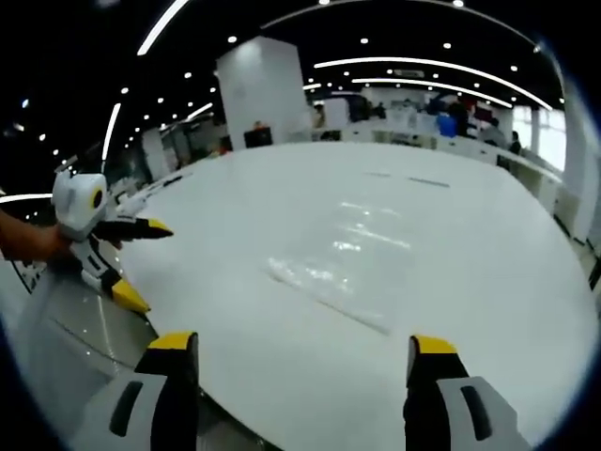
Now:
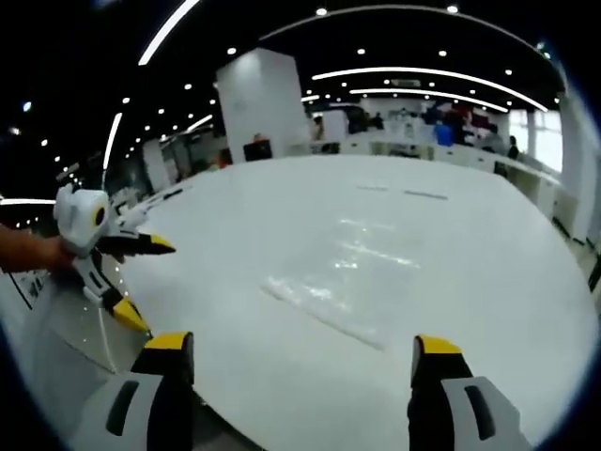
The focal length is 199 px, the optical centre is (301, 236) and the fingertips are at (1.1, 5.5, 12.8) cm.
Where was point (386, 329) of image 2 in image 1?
[389, 313]
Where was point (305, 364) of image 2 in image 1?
[306, 348]
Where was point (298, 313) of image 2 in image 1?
[299, 295]
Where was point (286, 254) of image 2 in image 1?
[287, 236]
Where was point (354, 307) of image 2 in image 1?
[356, 290]
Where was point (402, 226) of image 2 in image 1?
[404, 212]
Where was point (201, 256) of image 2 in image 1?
[200, 239]
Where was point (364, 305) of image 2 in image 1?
[366, 287]
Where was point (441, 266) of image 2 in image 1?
[443, 252]
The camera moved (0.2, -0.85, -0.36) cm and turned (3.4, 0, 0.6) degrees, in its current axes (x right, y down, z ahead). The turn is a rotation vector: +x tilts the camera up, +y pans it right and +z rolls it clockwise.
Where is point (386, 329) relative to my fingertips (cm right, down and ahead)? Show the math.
Same point in image 1: (389, 313)
Lens distortion: too large to triangulate
Depth by eye ≈ 16.6 cm
Right of the camera ≈ 8.3 cm
Down from the camera ≈ 9.1 cm
Offset = (right, down, depth) - fingertips = (8.3, 9.1, 16.6) - (1.1, 5.5, 12.8) = (7.2, 3.6, 3.8) cm
Between the fingers? no
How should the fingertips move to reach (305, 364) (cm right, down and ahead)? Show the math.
Same point in image 1: (306, 348)
Lens distortion: too large to triangulate
Depth by eye ≈ 15.2 cm
Right of the camera ≈ 0.4 cm
Down from the camera ≈ 11.5 cm
Offset = (right, down, depth) - fingertips = (0.4, 11.5, 15.2) - (1.1, 5.5, 12.8) = (-0.7, 6.0, 2.4) cm
Between the fingers? no
